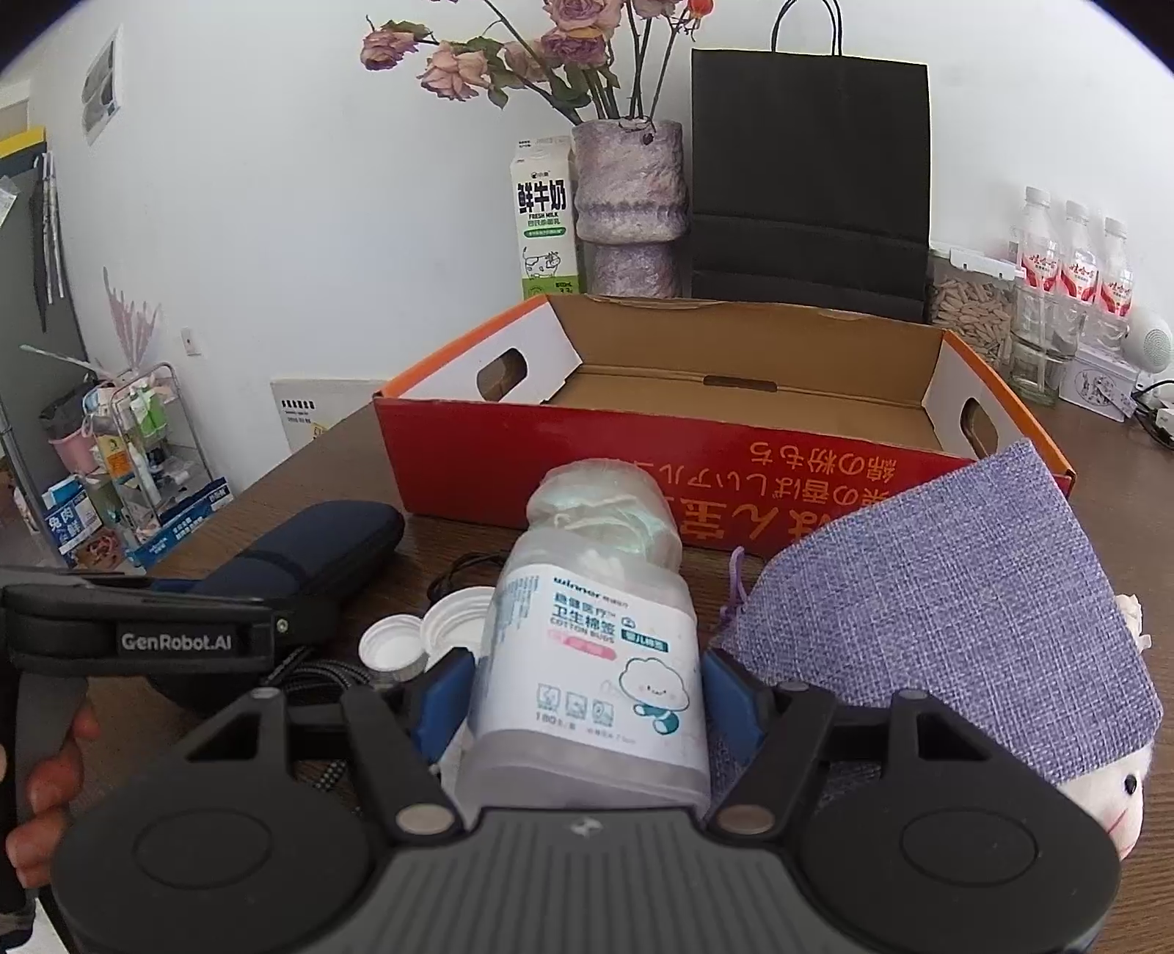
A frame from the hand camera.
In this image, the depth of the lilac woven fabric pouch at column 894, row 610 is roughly 12.9 cm.
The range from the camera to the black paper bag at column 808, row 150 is 42.0 cm.
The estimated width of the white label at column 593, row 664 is 5.1 cm.
